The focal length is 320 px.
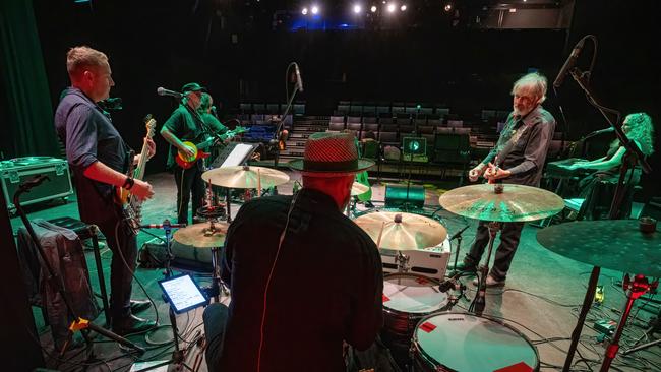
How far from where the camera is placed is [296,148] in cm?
1004

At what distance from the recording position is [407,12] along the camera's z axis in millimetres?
13648

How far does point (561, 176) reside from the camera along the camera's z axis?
18.1ft

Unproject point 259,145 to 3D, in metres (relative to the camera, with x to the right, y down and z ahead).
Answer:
(-0.86, -0.49, 3.93)

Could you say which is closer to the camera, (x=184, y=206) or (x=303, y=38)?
(x=184, y=206)

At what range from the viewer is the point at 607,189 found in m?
4.23

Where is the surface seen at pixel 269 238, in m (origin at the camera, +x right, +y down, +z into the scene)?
(-0.23, 0.20, 1.20)

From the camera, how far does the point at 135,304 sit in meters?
2.93

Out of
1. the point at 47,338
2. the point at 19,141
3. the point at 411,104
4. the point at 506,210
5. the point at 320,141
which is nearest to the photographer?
the point at 320,141

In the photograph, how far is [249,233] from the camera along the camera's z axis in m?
1.25

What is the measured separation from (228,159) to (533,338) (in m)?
3.48

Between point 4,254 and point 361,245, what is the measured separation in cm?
209

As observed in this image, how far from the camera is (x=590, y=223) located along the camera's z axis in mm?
1705

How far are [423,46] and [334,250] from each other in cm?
1410

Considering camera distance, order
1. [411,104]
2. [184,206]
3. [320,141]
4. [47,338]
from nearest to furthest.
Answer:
[320,141]
[47,338]
[184,206]
[411,104]

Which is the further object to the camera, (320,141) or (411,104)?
(411,104)

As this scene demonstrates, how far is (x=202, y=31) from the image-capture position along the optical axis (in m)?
11.4

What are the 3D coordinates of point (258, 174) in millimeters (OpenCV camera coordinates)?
(-607, -99, 2730)

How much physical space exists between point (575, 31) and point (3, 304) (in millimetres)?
12486

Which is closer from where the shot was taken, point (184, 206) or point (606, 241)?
point (606, 241)

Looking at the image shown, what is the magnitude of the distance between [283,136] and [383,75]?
12.6 meters

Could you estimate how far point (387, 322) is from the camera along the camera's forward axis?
2018mm

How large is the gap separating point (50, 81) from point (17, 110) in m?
1.18
